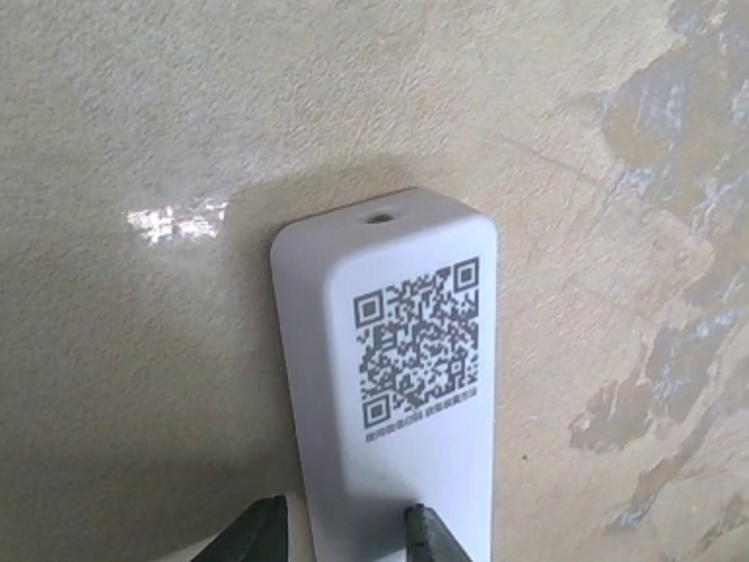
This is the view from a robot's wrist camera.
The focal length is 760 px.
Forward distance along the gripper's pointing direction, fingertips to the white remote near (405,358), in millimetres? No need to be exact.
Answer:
Approximately 8 millimetres
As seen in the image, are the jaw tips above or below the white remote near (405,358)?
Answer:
Below
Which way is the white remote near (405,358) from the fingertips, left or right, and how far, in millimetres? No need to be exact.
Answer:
Right 12 millimetres
